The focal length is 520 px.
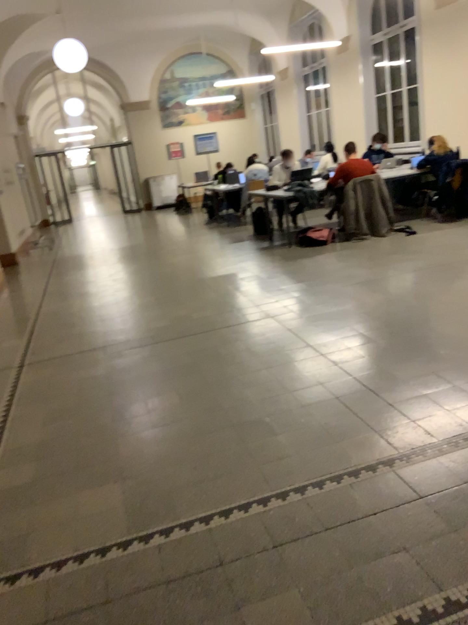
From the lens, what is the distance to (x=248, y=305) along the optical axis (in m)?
4.75

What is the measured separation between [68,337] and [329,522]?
10.7ft

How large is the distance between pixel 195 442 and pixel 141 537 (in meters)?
0.69

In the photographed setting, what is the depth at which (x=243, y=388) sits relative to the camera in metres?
3.17

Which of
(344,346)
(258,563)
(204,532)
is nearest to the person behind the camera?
(258,563)

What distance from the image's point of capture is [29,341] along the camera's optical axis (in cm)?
463

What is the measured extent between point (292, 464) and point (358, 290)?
105 inches

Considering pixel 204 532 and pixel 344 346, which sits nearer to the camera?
pixel 204 532

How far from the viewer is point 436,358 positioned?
314 centimetres

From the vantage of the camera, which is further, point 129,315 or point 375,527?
point 129,315

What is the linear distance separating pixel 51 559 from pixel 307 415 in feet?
4.52

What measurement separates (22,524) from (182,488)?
2.22ft

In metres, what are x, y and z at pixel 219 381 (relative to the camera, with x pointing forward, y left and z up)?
(3.32, 0.09, -0.48)

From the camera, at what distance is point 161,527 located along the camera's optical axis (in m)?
2.04

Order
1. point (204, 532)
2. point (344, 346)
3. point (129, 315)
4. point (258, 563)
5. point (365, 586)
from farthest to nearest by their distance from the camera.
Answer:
point (129, 315), point (344, 346), point (204, 532), point (258, 563), point (365, 586)

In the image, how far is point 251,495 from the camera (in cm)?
215

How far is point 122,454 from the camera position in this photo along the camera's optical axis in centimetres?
261

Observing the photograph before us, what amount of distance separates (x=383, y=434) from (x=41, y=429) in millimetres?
1893

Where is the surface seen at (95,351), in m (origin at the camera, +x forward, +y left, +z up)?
(4.17, 1.10, -0.37)

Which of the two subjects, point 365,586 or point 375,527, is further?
point 375,527

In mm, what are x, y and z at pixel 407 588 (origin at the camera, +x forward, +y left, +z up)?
(1613, -538, -872)

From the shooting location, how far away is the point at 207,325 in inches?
174

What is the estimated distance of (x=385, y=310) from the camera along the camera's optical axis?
13.5 feet
